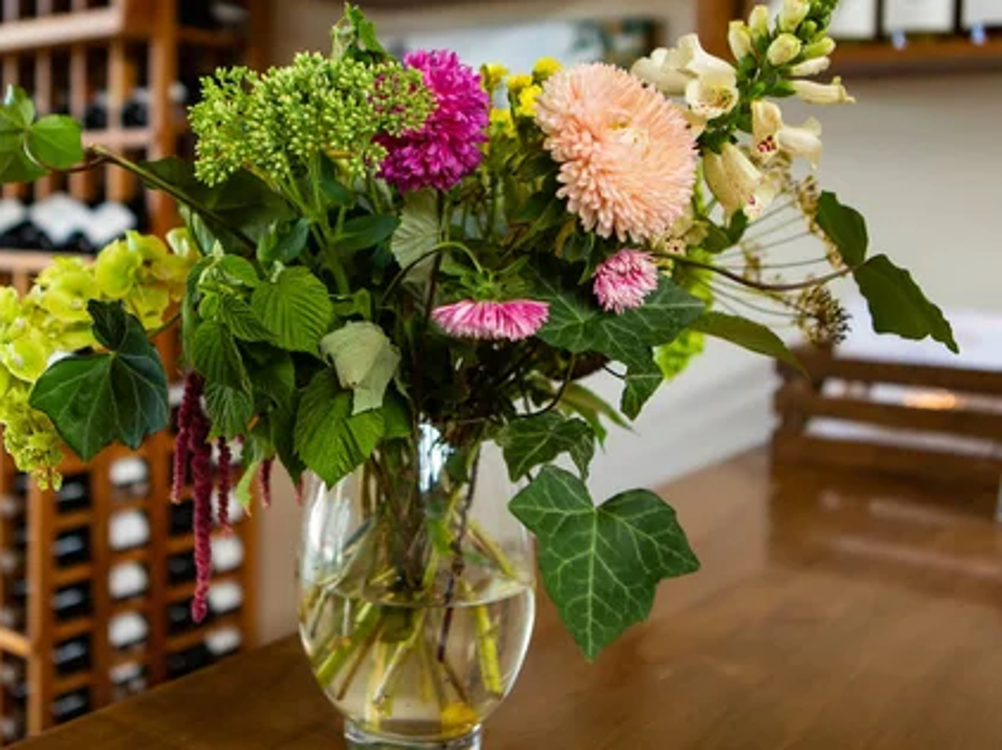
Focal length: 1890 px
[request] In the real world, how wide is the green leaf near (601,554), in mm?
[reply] about 89 millimetres
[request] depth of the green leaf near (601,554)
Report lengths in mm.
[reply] about 1145 millimetres
